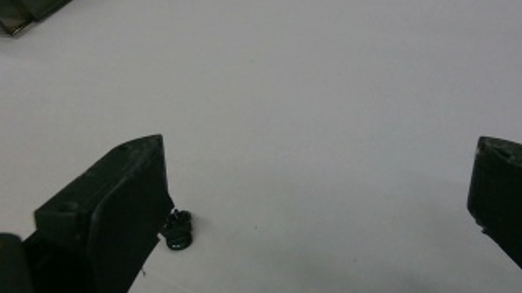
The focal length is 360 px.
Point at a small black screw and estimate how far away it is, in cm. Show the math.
Position in the image: (178, 229)
Edge pixels: (176, 209), (176, 249)
Apparent size = 249 - 209 = 40 px
Real size ≈ 1.5 cm
Distance = focal length · real size / apparent size = 360 · 1.5 / 40 = 13.5 cm
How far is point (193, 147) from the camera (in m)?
0.177
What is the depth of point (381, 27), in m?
0.215
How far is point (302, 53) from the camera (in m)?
0.212
